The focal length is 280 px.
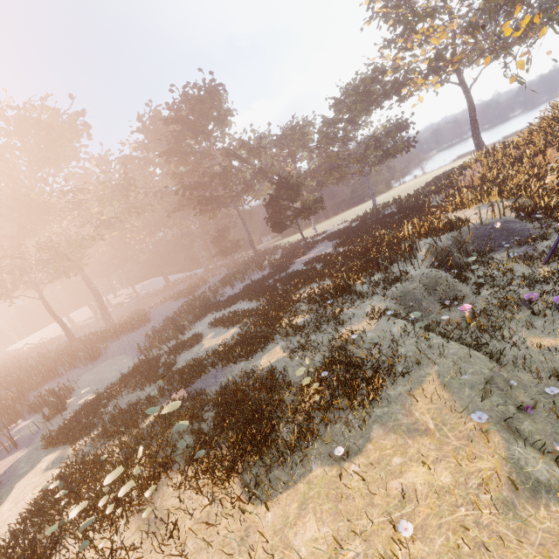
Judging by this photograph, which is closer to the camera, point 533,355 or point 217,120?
point 533,355

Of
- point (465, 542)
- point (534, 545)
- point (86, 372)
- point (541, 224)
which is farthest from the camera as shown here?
point (86, 372)

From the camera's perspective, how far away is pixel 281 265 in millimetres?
29484

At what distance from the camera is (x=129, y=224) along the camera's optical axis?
50.5 m

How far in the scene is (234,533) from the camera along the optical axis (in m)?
5.48

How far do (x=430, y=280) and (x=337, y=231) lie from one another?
24991mm

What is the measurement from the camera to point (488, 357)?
7.39m

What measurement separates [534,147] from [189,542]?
29.8 m

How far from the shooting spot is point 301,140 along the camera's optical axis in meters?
50.2

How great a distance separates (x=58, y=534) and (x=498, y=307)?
48.6ft

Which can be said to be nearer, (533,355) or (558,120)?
(533,355)

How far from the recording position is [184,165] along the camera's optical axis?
45844 millimetres

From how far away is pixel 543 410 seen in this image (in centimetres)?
596

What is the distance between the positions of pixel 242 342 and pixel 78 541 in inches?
344

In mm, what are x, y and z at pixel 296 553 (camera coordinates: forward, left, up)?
(4750, -289, -4654)

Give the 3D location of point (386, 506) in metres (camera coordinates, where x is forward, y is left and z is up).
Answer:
(4.75, -1.82, -3.85)

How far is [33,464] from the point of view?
39.8ft

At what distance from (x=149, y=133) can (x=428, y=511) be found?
68.9 m

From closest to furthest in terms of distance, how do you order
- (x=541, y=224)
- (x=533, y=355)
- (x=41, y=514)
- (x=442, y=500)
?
(x=442, y=500) → (x=533, y=355) → (x=41, y=514) → (x=541, y=224)

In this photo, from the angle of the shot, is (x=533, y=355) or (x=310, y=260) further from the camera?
(x=310, y=260)

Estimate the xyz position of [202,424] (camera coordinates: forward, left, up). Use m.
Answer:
(9.40, 2.60, -4.86)

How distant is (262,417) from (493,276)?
1076 centimetres

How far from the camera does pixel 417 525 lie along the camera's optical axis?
14.2ft
